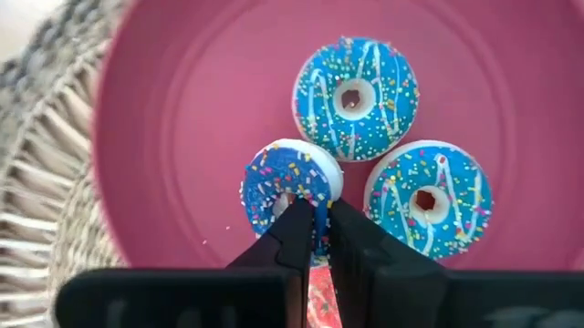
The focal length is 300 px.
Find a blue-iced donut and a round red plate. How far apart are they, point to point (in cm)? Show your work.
Blue-iced donut: at (356, 95), depth: about 11.7 cm
Round red plate: at (210, 55), depth: about 12.9 cm
Offset in the image plane: about 6.5 cm
Depth offset = 12.9 - 11.7 = 1.2 cm
Straight-line distance = sqrt(offset in the image plane^2 + depth offset^2) = sqrt(6.5^2 + 1.2^2) = 6.6 cm
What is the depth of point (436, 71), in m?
0.113
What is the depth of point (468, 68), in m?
0.110
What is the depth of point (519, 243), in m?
0.113
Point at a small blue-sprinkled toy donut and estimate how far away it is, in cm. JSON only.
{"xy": [293, 169], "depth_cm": 10.2}
